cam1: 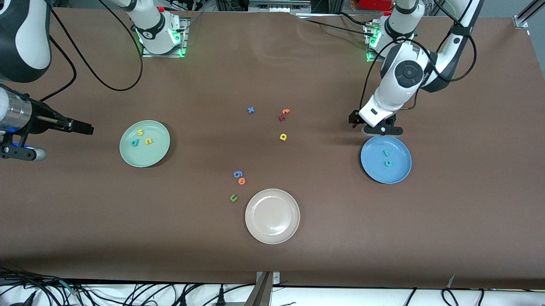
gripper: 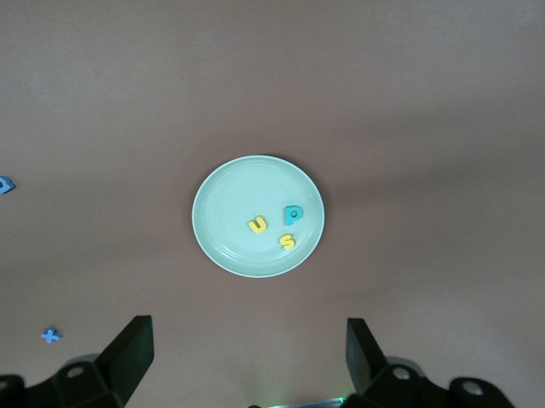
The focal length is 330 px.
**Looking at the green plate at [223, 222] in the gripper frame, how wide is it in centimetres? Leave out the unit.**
20

